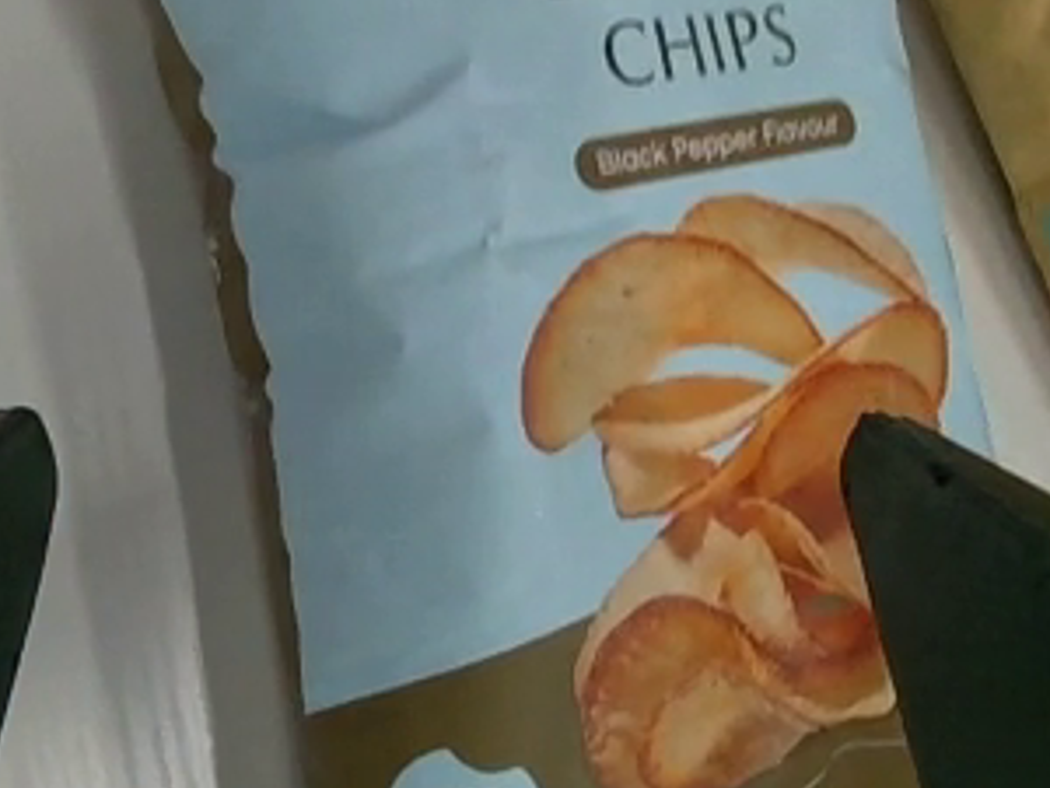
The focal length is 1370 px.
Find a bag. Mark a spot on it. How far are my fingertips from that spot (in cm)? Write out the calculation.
Where the fingertips would meet: at (456, 449), depth ≈ 14.9 cm
Bag: at (533, 15), depth ≈ 22.4 cm
Forward = object depth − fingertip depth = 22.4 − 14.9 = 7.5 cm
Right of the fingertips ≈ 1.2 cm
Down from the fingertips ≈ -6.1 cm
Straight-line distance = √(forward² + right² + down²) = √(7.5² + 1.2² + (-6.1)²) = 9.7 cm
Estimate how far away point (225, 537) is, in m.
0.27
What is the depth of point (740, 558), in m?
0.24
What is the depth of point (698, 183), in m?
0.23
